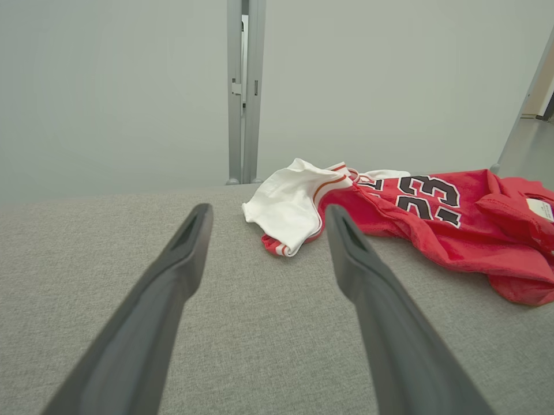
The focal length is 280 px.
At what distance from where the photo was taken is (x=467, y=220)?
1.144 ft

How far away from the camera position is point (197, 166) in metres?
0.732

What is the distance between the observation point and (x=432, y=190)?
1.236 ft

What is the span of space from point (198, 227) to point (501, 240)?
1.203 feet

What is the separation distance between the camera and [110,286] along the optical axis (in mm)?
246

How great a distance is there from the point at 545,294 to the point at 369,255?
296 millimetres

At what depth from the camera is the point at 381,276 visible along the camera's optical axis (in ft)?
0.257

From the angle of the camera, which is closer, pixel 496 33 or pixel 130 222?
pixel 130 222

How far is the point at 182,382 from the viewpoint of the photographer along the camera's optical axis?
18.8 centimetres

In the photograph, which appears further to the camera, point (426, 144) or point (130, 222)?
point (426, 144)

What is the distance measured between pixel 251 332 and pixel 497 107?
1113 millimetres

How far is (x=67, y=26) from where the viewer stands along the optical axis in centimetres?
50.4

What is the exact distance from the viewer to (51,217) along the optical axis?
0.337 m

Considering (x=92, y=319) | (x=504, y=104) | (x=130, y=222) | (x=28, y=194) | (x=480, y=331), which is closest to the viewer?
(x=92, y=319)

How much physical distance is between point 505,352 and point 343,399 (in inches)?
5.90

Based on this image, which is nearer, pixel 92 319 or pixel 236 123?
pixel 92 319

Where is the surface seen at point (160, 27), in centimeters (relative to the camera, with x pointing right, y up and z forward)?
(-24.5, 38.0, 55.7)

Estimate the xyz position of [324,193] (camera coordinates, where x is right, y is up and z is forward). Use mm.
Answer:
(55, 17, 336)

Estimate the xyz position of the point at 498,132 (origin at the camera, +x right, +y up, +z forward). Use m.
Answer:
(0.765, 0.262, 0.992)

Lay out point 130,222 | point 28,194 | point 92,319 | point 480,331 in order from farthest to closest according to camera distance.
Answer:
1. point 28,194
2. point 130,222
3. point 480,331
4. point 92,319

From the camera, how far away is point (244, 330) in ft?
0.739

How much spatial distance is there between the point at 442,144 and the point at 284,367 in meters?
0.964

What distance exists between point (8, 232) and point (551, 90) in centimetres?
456.6
